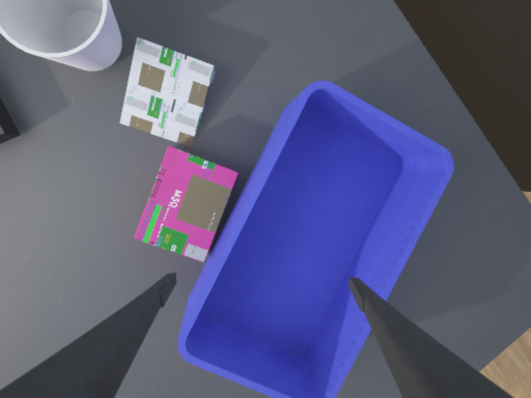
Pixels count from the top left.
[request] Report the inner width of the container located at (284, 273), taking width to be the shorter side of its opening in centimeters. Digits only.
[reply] 15
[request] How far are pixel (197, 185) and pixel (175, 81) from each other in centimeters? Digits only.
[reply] 11
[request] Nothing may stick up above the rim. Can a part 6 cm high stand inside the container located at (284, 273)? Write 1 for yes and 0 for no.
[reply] 1
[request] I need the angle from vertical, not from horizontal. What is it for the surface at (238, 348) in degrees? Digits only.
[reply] 0
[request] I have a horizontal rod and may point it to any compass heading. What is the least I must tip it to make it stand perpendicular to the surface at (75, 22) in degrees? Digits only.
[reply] 90
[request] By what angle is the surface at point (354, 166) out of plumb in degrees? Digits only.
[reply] 90
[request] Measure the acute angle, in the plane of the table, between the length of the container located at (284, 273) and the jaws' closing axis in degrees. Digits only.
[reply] 64
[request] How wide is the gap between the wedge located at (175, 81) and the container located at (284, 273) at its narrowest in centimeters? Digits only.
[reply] 7
